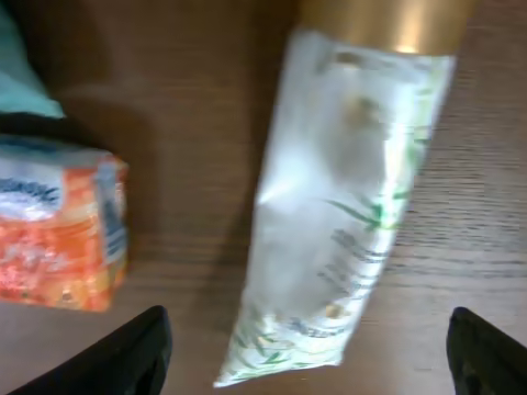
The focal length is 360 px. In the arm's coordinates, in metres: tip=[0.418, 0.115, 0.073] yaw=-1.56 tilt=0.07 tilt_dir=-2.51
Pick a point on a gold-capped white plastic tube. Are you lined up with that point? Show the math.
Gold-capped white plastic tube: at (340, 221)
Spot straight below the gripper: (300, 226)
Error right in the picture ≈ 0.014 m
Error up in the picture ≈ 0.006 m
Picture right, in the arm's axes = (cos(yaw), sin(yaw)) = (cos(-1.56), sin(-1.56)) = (0.011, -1.000)
Picture up, in the arm's axes = (-sin(yaw), cos(yaw)) = (1.000, 0.011)
Move = error right * picture right + error up * picture up = 0.014 * (0.011, -1.000) + 0.006 * (1.000, 0.011) = (0.006, -0.014) m
Goal = tip + move = (0.418, 0.115) + (0.006, -0.014) = (0.424, 0.101) m
Distance to move = sqrt(0.006^2 + (-0.014)^2) = 0.015 m
Lined up (within 0.02 m)? 0.015 < 0.02, so yes
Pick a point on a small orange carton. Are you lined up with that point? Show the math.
Small orange carton: at (45, 232)
Spot straight below the gripper: (300, 226)
Error right in the picture ≈ -0.104 m
Error up in the picture ≈ -0.005 m
Picture right, in the arm's axes = (cos(yaw), sin(yaw)) = (cos(-1.56), sin(-1.56)) = (0.011, -1.000)
Picture up, in the arm's axes = (-sin(yaw), cos(yaw)) = (1.000, 0.011)
Move = error right * picture right + error up * picture up = -0.104 * (0.011, -1.000) + (-0.005) * (1.000, 0.011) = (-0.006, 0.104) m
Goal = tip + move = (0.418, 0.115) + (-0.006, 0.104) = (0.412, 0.219) m
Distance to move = sqrt((-0.006)^2 + 0.104^2) = 0.104 m
Lined up (within 0.02 m)? 0.104 >= 0.02, so no
